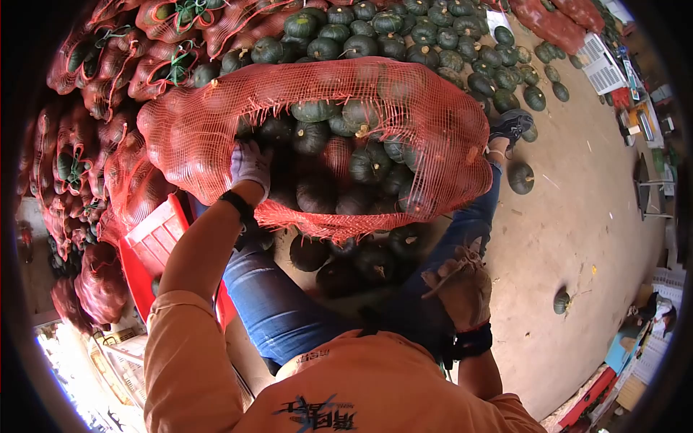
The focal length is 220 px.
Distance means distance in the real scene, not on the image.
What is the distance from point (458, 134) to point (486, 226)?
25.3 centimetres

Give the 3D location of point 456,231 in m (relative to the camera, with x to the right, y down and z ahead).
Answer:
(0.237, 0.043, 0.475)

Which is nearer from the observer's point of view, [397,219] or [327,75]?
[327,75]

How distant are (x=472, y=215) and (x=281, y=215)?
1.440 ft

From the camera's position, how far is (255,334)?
0.378 meters

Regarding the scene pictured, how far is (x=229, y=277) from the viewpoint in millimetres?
419

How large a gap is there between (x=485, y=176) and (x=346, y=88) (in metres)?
0.305

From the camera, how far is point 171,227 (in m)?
0.489

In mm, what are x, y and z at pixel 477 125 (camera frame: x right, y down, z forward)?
(236, -168, 354)

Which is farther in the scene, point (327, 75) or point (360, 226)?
point (360, 226)

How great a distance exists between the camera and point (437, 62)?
59.3 centimetres

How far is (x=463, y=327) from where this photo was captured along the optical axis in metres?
0.347

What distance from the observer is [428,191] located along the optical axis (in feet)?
1.225

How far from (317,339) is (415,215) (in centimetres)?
30.9

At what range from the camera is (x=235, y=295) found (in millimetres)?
411

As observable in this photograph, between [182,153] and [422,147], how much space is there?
17.64 inches

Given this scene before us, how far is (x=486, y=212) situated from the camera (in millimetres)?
491

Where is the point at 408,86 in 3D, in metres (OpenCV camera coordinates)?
(0.097, -0.225, 0.342)

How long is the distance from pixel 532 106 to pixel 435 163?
72.5 centimetres

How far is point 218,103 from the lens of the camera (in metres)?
0.323
